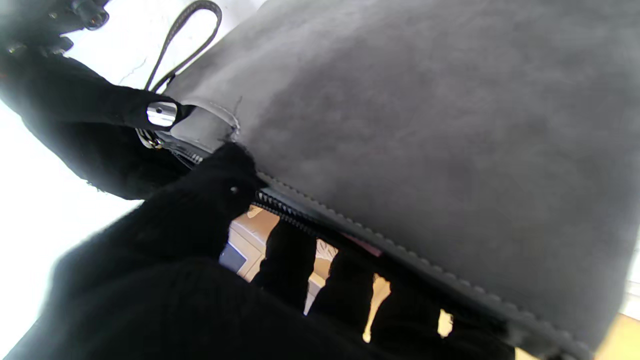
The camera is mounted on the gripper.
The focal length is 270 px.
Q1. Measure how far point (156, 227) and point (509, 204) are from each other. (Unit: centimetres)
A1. 9.6 cm

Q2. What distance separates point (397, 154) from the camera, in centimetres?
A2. 9.6 cm

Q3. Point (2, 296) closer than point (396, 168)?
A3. No

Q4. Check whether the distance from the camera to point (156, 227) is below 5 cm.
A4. No

